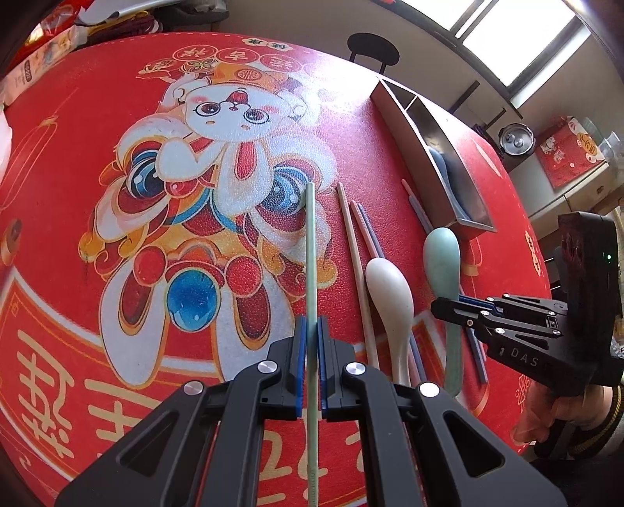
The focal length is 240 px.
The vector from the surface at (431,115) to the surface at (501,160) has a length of 1176 mm.
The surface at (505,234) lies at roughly 328 mm from the camera.
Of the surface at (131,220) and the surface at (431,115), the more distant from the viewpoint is the surface at (431,115).
